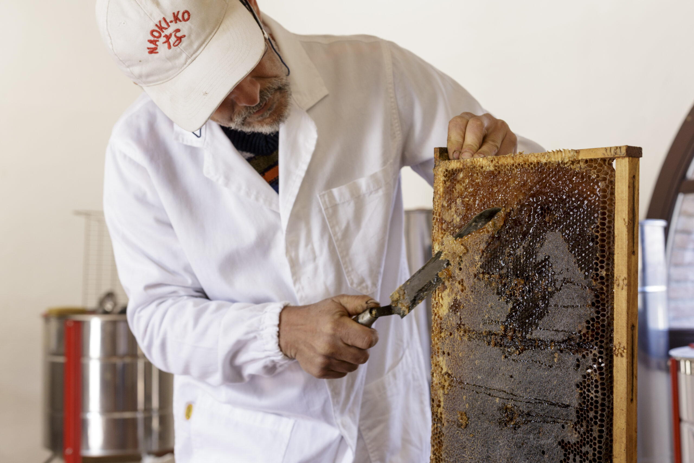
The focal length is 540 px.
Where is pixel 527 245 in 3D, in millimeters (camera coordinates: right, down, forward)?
(275, 21, 823)

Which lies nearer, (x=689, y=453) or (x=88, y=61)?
(x=689, y=453)

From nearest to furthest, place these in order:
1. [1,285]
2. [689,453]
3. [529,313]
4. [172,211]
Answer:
[529,313], [172,211], [689,453], [1,285]

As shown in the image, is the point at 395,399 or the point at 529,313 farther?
the point at 395,399

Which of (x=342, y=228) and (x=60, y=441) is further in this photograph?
(x=60, y=441)

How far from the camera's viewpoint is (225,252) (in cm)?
120

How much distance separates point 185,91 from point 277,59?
253mm

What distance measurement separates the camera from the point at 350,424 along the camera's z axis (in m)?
1.17

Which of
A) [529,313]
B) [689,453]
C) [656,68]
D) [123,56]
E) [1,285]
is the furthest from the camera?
[1,285]

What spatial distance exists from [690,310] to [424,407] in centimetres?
181

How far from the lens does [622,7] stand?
7.93ft

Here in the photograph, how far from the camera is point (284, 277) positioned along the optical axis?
1.22m

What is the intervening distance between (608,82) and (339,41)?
64.8 inches

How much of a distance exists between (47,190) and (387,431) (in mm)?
3549

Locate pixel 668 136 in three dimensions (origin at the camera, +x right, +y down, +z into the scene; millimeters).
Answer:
(1410, -416, 2373)

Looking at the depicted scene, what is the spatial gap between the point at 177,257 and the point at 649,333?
6.44 ft

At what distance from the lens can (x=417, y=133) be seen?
133cm

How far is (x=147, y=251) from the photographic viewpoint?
1.23m

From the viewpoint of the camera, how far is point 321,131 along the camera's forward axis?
4.12ft

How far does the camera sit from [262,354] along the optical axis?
41.4 inches

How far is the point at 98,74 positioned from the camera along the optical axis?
4027 millimetres

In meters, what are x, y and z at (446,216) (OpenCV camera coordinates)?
(0.17, -0.03, 0.92)

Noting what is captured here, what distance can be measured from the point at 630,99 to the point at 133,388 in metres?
2.79
